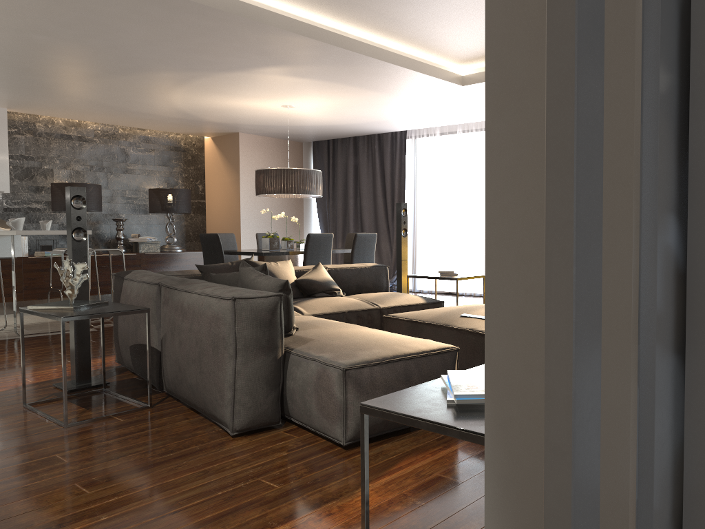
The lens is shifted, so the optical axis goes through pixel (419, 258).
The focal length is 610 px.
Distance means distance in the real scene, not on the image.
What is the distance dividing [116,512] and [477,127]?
7.64 meters

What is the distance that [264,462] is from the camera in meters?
2.59

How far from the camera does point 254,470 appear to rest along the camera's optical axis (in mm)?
2503

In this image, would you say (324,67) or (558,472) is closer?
(558,472)

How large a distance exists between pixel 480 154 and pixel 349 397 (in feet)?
22.1

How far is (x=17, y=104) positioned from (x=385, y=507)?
7370 mm

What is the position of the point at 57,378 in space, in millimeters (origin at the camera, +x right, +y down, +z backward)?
(-2437, 808, -4079)

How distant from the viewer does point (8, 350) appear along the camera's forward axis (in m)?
5.06

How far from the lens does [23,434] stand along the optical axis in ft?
9.66

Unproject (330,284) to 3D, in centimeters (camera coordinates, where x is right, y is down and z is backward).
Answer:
(-74, 21, -502)

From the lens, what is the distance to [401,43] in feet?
18.1

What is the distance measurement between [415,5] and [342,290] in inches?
96.3

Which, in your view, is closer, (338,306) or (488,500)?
(488,500)

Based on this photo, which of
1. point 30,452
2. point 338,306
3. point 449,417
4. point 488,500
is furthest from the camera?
point 338,306

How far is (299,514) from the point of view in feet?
6.91

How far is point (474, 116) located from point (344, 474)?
629 cm

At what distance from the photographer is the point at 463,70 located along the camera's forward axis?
6.45m

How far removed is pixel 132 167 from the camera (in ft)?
29.5

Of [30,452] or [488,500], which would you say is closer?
[488,500]

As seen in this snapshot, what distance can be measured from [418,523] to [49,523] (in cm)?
125

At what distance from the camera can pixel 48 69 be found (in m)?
5.65

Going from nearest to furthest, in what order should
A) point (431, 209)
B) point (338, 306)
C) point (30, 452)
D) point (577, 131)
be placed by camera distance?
1. point (577, 131)
2. point (30, 452)
3. point (338, 306)
4. point (431, 209)

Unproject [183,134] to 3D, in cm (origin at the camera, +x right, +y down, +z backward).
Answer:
(-373, -196, -960)
